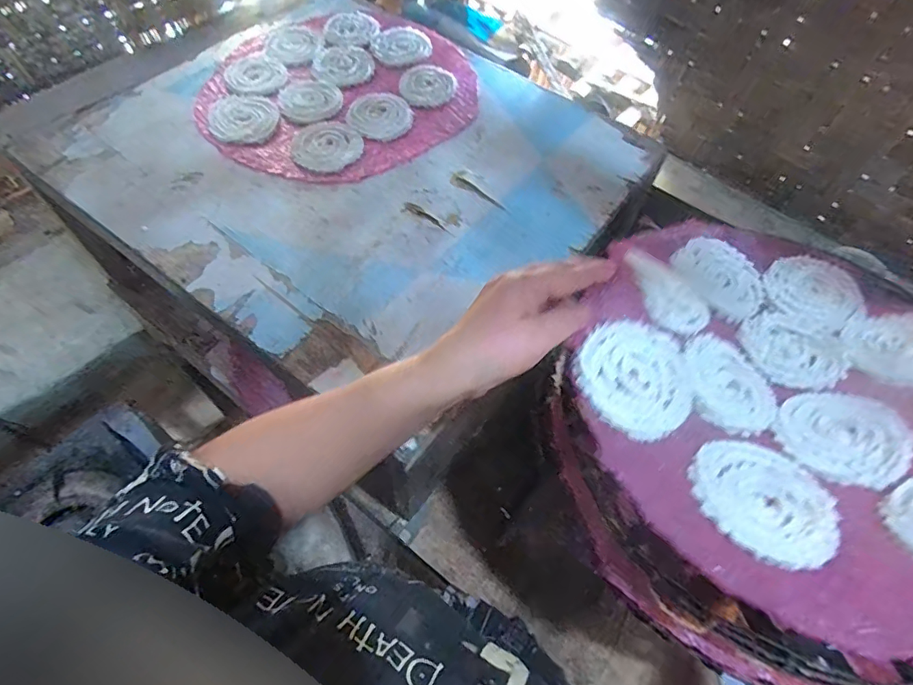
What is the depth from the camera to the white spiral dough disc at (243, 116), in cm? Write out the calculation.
Edges: (206, 119), (280, 119)
Physical size across the view ≈ 9.0 cm
Size in the image = 280 - 206 = 74 px
Focal length ≈ 500 px
Depth = focal length · physical size / size in the image = 500 · 9.0 / 74 = 60.8 cm
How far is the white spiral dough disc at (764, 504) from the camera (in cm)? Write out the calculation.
Edges: (695, 454), (837, 552)
Physical size across the view ≈ 10.1 cm
Size in the image = √((837 - 695)² + (552 - 454)²) = 173 px
Depth = focal length · physical size / size in the image = 500 · 10.1 / 173 = 29.2 cm
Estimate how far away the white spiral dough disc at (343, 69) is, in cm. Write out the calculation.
Edges: (310, 67), (375, 66)
Physical size across the view ≈ 8.7 cm
Size in the image = √((375 - 310)² + (67 - 66)²) = 65 px
Depth = focal length · physical size / size in the image = 500 · 8.7 / 65 = 66.9 cm
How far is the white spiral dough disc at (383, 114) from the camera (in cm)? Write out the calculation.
Edges: (345, 117), (413, 117)
Physical size across the view ≈ 8.6 cm
Size in the image = 413 - 345 = 68 px
Depth = focal length · physical size / size in the image = 500 · 8.6 / 68 = 63.2 cm
